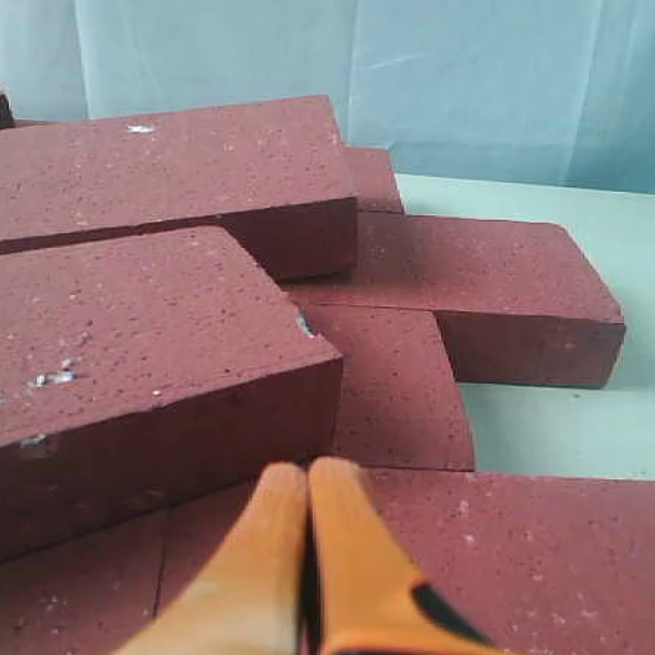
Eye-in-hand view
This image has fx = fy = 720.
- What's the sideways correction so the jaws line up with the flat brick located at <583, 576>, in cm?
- Estimate: 10.0 centimetres right.
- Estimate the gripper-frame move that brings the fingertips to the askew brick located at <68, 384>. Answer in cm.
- Shift 8.2 centimetres left, 3.4 centimetres down and 12.5 centimetres forward.
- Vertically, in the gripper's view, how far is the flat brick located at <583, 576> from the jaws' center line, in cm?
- I'd say 10.7 centimetres down.
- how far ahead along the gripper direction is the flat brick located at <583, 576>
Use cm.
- 11.5 centimetres from the fingertips.
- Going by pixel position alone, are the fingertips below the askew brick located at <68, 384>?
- Yes.
